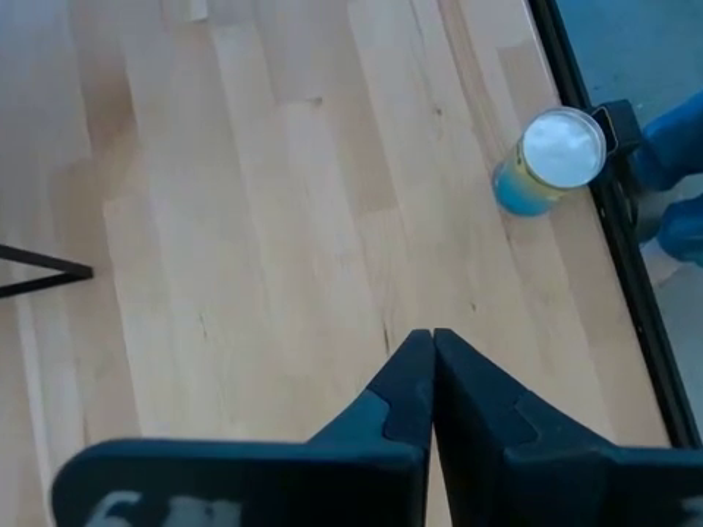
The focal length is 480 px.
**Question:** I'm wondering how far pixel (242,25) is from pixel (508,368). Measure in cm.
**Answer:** 43.8

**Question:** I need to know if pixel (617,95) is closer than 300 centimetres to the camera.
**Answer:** yes

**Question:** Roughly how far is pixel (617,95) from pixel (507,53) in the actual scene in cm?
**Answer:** 100.3

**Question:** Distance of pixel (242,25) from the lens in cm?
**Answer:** 50.2

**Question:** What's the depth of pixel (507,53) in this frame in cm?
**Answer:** 48.3

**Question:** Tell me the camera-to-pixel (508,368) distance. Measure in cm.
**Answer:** 43.5

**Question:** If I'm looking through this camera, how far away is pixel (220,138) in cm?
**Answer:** 48.4

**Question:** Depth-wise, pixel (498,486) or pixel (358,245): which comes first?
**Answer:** pixel (498,486)

